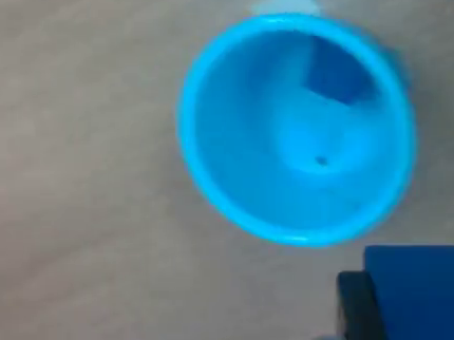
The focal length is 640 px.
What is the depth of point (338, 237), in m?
0.27
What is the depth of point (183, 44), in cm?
34.7
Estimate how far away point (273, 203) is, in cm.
30.1
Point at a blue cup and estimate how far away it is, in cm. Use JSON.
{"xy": [296, 134], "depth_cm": 33.7}
